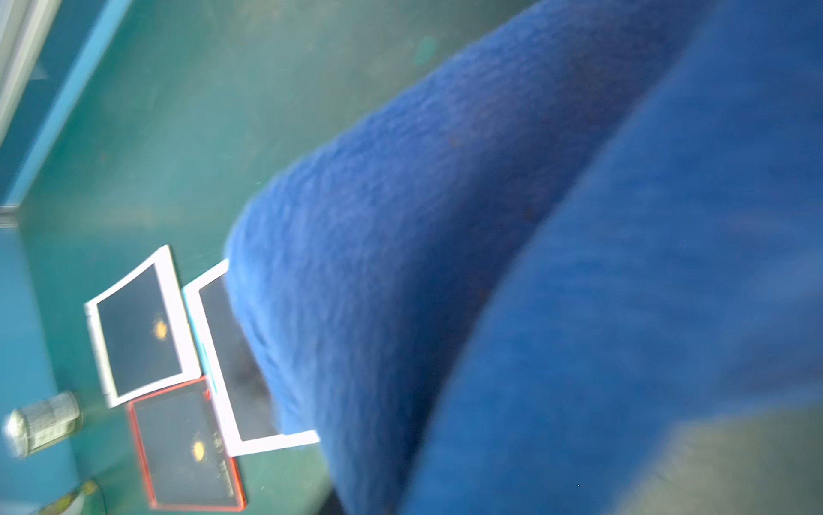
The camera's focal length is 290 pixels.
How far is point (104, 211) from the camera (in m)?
0.426
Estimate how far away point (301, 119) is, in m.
0.261
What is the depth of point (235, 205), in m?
0.304
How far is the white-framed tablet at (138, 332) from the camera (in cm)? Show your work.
Real span ~ 15.5 cm
Edges: (124, 276), (154, 390)
Span in the image = sqrt((154 - 124)**2 + (390 - 276)**2) = 118 px
Depth = focal length * real span / span in the image = 290 * 15.5 / 118 = 38.1 cm
